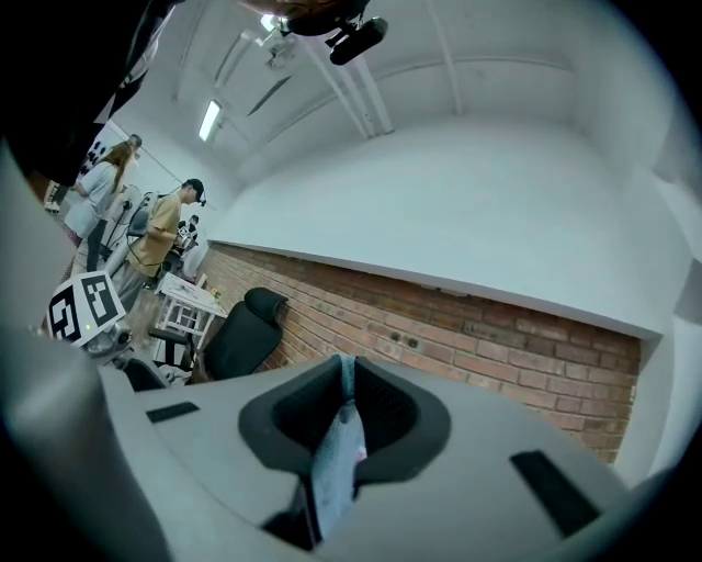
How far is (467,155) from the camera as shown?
0.694 meters

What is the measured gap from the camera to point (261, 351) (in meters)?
0.730

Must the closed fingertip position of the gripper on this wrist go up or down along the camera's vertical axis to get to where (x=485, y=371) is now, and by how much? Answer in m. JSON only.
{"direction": "down", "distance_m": 0.269}

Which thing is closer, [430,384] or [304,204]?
[430,384]

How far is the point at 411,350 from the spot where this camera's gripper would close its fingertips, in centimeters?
57.3

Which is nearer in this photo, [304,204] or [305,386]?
[305,386]

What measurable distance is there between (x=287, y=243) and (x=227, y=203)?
3.949 meters

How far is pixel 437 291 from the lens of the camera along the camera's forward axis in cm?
63.2

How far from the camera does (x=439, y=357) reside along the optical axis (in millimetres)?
522

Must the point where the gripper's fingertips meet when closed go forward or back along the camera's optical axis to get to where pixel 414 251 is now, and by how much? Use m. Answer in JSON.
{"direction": "forward", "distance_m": 0.498}

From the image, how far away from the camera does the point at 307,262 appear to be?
1.082 meters

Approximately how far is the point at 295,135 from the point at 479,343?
9.380 ft

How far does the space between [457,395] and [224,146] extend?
454.8 centimetres

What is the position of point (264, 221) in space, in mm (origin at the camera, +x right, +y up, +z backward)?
(-850, 547, -1467)

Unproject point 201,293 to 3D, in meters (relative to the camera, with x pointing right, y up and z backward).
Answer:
(-1.571, -0.175, -1.372)

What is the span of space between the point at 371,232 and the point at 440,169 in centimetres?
53.3

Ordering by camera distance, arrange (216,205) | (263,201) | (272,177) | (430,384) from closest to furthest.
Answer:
(430,384), (263,201), (272,177), (216,205)

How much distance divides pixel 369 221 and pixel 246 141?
3223 mm

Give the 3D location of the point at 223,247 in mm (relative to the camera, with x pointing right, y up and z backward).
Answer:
(-2177, 499, -2371)

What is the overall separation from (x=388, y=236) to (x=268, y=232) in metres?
1.084

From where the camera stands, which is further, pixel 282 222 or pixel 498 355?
pixel 282 222

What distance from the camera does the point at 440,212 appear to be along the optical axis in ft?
2.044

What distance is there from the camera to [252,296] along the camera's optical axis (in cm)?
95.1

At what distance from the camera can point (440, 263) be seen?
0.535m

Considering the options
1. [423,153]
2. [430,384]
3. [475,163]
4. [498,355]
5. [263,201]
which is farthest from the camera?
[263,201]

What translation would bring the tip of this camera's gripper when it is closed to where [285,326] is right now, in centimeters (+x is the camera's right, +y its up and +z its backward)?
(-38.2, -24.1, -81.0)

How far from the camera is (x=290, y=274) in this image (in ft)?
3.650
